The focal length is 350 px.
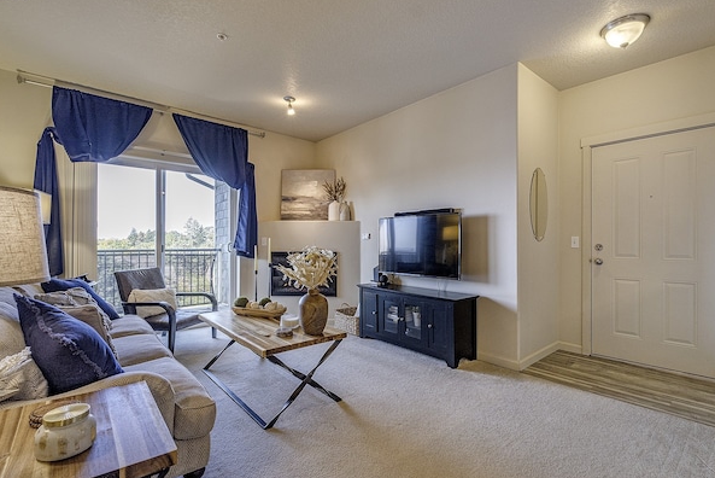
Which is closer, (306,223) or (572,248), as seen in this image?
(572,248)

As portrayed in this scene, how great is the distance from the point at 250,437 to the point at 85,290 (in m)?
1.84

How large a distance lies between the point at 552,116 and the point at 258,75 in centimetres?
295

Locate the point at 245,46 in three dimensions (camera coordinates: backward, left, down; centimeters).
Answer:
(-283, 90, -154)

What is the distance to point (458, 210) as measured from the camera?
3519 millimetres

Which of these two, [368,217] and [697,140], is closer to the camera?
[697,140]

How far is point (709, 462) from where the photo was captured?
5.86 feet

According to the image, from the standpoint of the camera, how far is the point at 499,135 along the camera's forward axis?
3.19 m

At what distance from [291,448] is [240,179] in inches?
137

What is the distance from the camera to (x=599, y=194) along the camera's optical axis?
3.40 metres

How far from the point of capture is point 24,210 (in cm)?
104

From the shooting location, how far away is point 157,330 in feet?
10.7

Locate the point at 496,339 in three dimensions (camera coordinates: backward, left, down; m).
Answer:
(-3.23, -1.28, 0.93)

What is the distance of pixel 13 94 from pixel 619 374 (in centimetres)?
595

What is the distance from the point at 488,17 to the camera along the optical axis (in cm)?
246

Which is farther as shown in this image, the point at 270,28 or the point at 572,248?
the point at 572,248

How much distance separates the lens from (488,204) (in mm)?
3299

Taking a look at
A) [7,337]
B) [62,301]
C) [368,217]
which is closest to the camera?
[7,337]

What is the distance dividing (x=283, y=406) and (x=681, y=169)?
371cm

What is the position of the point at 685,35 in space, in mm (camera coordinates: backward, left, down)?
(-2652, -2484, -1539)

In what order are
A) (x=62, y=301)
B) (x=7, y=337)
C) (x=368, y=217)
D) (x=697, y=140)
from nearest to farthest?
(x=7, y=337), (x=62, y=301), (x=697, y=140), (x=368, y=217)

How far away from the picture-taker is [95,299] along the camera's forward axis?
2834mm

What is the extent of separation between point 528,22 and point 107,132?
13.0 feet
